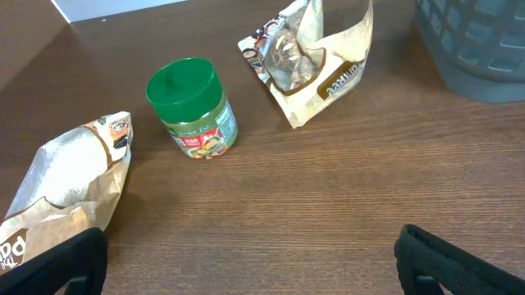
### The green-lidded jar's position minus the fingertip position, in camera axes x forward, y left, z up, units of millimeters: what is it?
(133, 66, 80)

